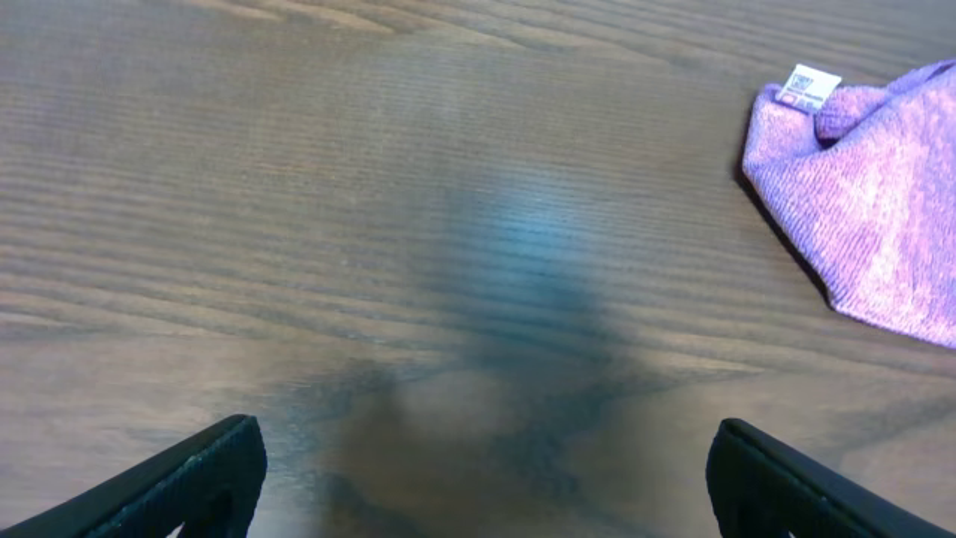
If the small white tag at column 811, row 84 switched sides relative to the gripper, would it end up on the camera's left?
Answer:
yes
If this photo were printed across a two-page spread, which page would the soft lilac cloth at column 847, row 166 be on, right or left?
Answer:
right
